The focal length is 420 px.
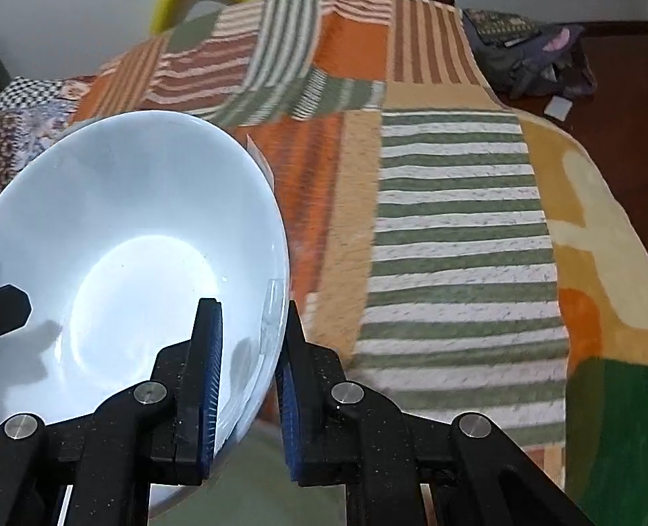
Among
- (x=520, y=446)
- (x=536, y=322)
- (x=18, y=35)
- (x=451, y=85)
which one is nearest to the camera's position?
(x=520, y=446)

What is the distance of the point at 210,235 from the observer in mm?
156

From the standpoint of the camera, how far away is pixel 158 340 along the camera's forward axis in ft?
0.500

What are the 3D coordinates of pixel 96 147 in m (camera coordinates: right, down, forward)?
(-0.092, -0.047, 0.148)

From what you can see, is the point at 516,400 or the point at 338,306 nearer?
the point at 516,400

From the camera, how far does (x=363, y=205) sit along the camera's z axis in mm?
315

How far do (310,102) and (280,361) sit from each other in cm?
36.3

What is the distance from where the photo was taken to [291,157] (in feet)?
1.111

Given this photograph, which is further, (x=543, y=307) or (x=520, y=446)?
(x=543, y=307)

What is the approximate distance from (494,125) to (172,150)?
0.933ft

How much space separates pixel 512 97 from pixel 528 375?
1.294 metres

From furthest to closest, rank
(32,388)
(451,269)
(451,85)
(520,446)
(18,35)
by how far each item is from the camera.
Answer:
(18,35) > (451,85) > (451,269) > (520,446) > (32,388)

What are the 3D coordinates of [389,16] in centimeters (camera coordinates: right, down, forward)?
(12.0, -38.2, 57.6)

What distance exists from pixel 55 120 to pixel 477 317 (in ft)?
2.854

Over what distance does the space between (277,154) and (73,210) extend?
0.699 feet

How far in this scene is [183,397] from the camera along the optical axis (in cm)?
7.9

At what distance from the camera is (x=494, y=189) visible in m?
0.293

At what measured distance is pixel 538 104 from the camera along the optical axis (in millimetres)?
1207

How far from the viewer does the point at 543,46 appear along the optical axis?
1.065m

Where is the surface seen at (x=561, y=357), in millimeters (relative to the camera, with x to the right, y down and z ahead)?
(137, 56, 206)

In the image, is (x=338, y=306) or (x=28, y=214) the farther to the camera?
(x=338, y=306)

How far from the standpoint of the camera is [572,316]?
225mm

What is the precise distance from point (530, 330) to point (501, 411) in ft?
0.162
